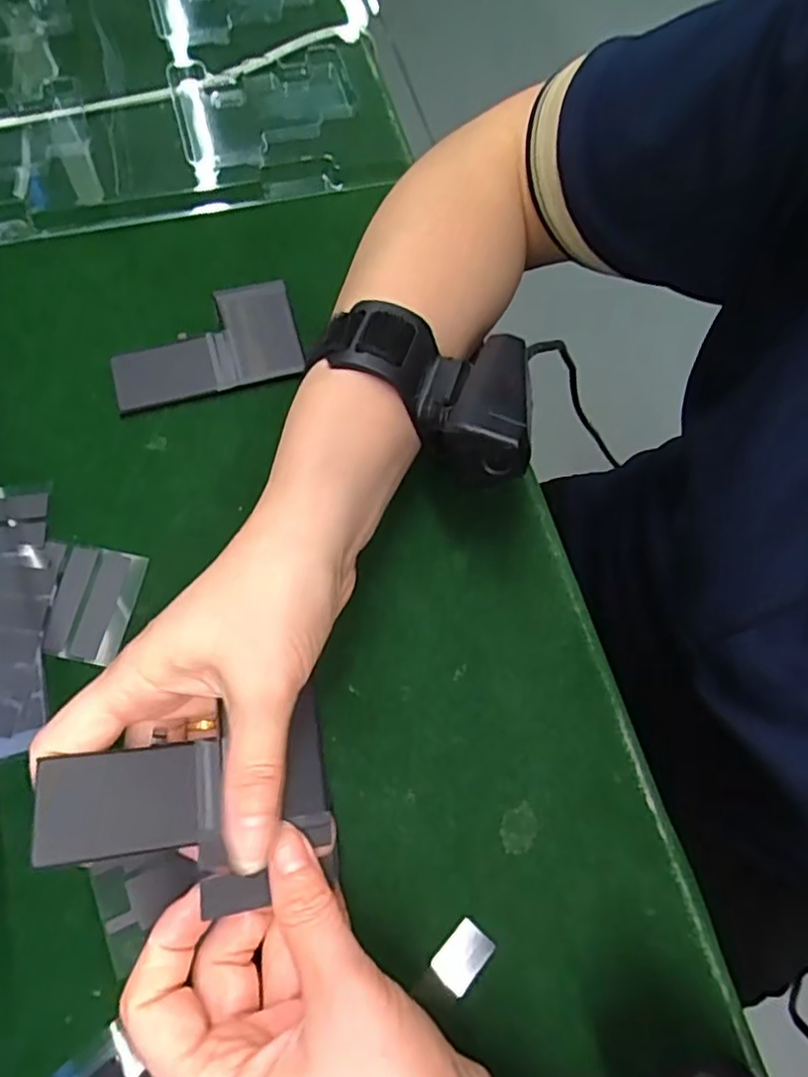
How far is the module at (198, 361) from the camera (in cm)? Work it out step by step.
Edges: (111, 367), (295, 324)
Physical span ≈ 9.7 cm
Span in the image = √((295 - 111)² + (367 - 324)²) = 189 px
Focal length ≈ 650 px
Distance = focal length × physical span / span in the image = 650 × 9.7 / 189 = 33.4 cm
